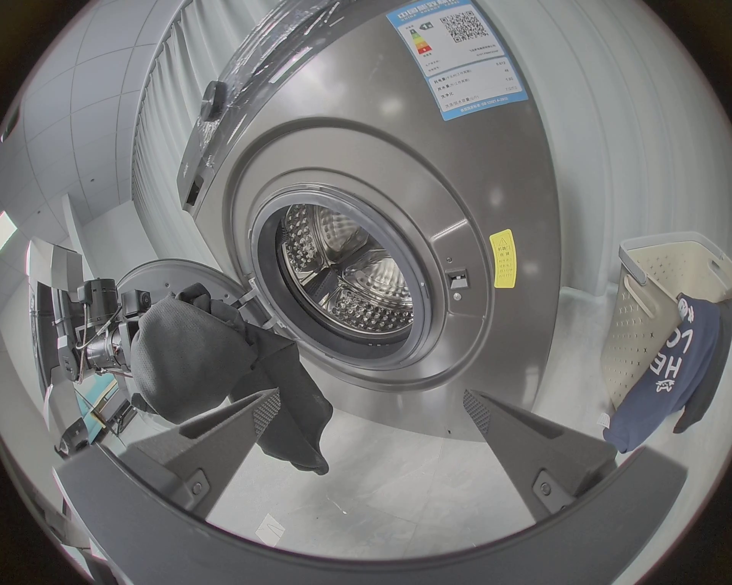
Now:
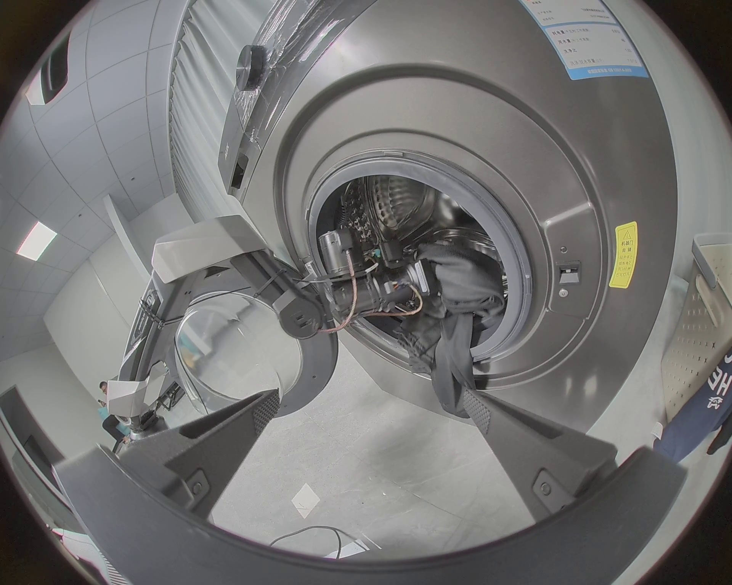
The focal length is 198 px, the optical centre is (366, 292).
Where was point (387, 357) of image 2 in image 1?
[327, 368]
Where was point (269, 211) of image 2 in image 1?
[218, 229]
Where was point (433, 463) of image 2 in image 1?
[382, 472]
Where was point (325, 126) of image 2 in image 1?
[265, 161]
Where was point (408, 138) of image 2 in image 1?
[324, 175]
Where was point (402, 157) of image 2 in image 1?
[319, 190]
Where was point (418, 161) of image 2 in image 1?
[331, 194]
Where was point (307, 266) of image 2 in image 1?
[251, 282]
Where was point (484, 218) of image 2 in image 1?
[382, 238]
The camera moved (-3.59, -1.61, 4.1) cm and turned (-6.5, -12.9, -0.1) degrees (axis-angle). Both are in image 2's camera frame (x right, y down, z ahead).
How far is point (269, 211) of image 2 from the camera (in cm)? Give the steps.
Match in image 1: (218, 229)
Lens distortion: too large to triangulate
Depth by eye ~ 32.3 cm
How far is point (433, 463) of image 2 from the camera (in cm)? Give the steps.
Match in image 1: (382, 472)
Lens distortion: too large to triangulate
Depth by eye ~ 39.3 cm
